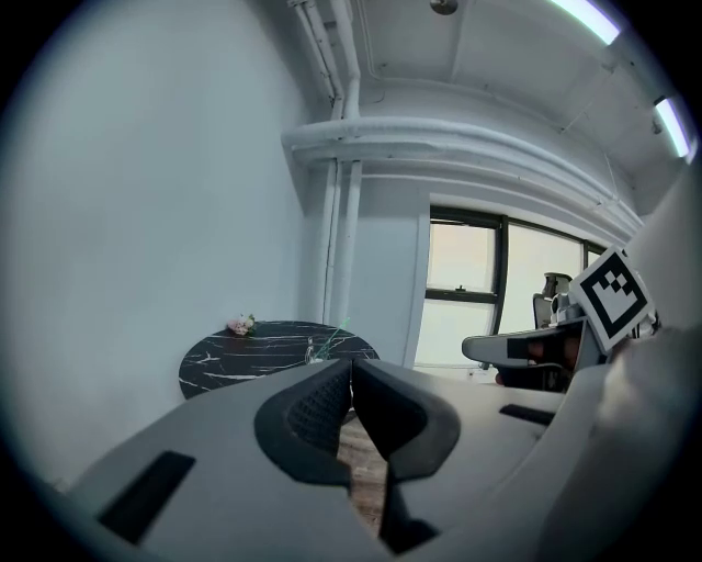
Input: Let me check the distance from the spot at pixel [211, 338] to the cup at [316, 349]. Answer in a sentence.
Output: From the spot at pixel [211, 338] to the cup at [316, 349] it is 574 millimeters.
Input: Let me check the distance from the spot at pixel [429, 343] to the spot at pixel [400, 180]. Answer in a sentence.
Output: From the spot at pixel [429, 343] to the spot at pixel [400, 180] it is 1785 millimeters.
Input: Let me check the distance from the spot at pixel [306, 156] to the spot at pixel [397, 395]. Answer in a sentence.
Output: From the spot at pixel [306, 156] to the spot at pixel [397, 395] it is 1672 millimeters.
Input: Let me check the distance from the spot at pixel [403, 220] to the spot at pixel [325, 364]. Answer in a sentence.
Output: From the spot at pixel [403, 220] to the spot at pixel [325, 364] it is 1534 millimeters.
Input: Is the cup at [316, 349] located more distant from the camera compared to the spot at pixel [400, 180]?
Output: No
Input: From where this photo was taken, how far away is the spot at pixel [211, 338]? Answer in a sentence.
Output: From the viewpoint of this photo, the spot at pixel [211, 338] is 663 millimeters away.
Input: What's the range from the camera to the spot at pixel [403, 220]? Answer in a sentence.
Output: The distance from the camera to the spot at pixel [403, 220] is 1426 millimeters.
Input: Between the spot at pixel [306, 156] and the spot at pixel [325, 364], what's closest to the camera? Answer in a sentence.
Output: Between the spot at pixel [306, 156] and the spot at pixel [325, 364], the lens is nearest to the spot at pixel [325, 364].
